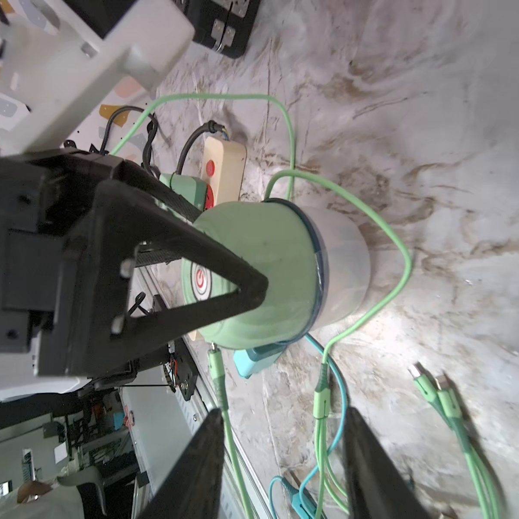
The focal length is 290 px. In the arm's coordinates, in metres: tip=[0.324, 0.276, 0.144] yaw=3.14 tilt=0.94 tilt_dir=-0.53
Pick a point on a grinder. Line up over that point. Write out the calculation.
Grinder: at (278, 270)
Going straight down, the gripper lands at: (444, 341)
Gap right in the image ≈ -0.048 m
Gap up in the image ≈ 0.042 m
Image right, in the arm's axes = (cos(yaw), sin(yaw)) = (cos(3.14), sin(3.14)) = (-1.000, 0.002)
Image up, in the arm's axes = (-sin(yaw), cos(yaw)) = (-0.002, -1.000)
Move = gap right * image right + gap up * image up = -0.048 * (-1.000, 0.002) + 0.042 * (-0.002, -1.000) = (0.048, -0.042) m
Goal = tip + move = (0.324, 0.276) + (0.048, -0.042) = (0.372, 0.234) m
Length of the move = sqrt(0.048^2 + (-0.042)^2) = 0.064 m
Lined up before the move (within 0.02 m)? 0.064 >= 0.02, so no
